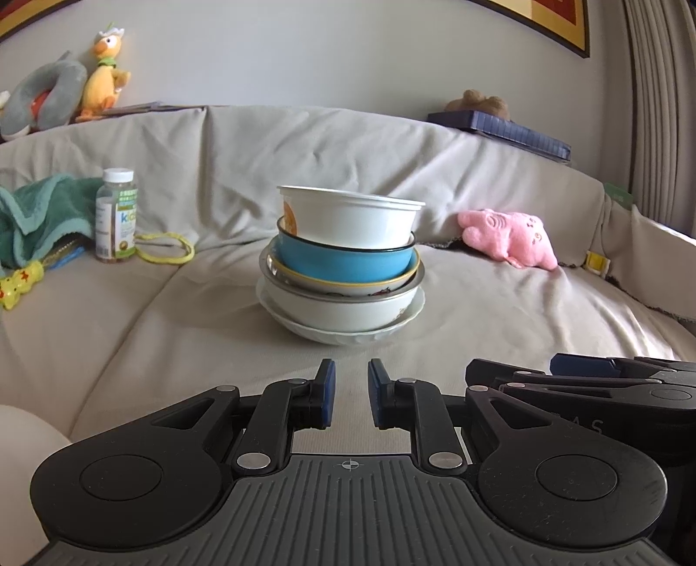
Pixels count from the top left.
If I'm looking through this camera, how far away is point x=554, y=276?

Estimated at 22.6 inches.

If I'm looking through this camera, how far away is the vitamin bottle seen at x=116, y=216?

Estimated at 17.0 inches.

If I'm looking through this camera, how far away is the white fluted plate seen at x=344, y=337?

Estimated at 11.6 inches.

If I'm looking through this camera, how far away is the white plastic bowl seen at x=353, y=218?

Estimated at 10.4 inches.

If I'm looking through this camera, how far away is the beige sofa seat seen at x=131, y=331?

Estimated at 12.4 inches.

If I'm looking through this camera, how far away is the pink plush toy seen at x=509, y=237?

Estimated at 24.9 inches.

